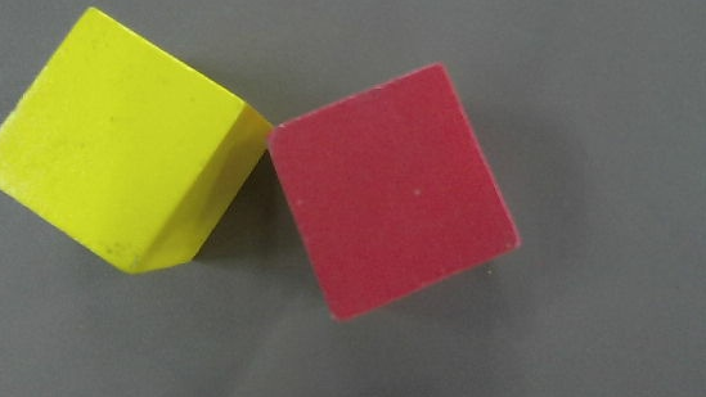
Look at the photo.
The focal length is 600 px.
Give the 3D distance separating the yellow block near (125, 147) and the red block near (396, 202).
A) 6.8 cm
B) 14.6 cm
C) 10.0 cm
D) 4.7 cm
A)
I'm wondering whether the red block near (396, 202) is less wide than 3 cm.
A) Yes
B) No
B)
